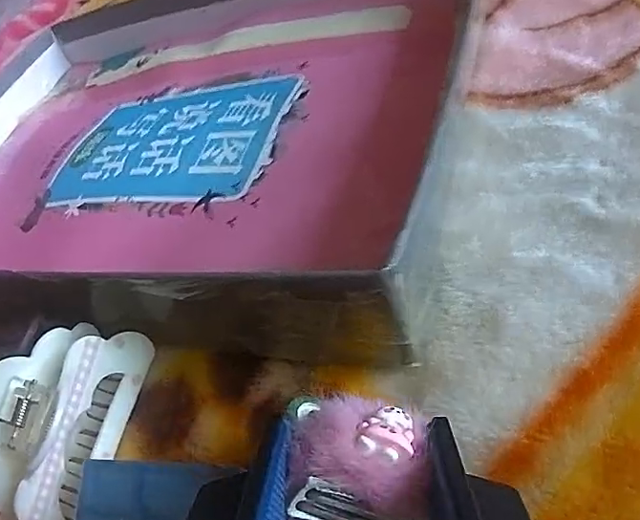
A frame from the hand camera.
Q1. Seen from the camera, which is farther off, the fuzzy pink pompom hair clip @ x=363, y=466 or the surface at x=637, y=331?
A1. surface at x=637, y=331

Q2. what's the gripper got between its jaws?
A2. it has a fluffy pink pompom with a little figure on it.

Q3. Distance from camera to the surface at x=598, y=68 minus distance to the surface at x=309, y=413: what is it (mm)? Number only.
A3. 101

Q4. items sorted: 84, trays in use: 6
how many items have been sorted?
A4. 84 items

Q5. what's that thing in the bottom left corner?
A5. a white hair claw clip

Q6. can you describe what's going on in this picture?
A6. a gripper is working over a soft, plush blanket with orange, white and pink areas. a big pink box-like thing with a blue panel of chinese characters takes up much of the view. there are also some hair accessories near the bottom.

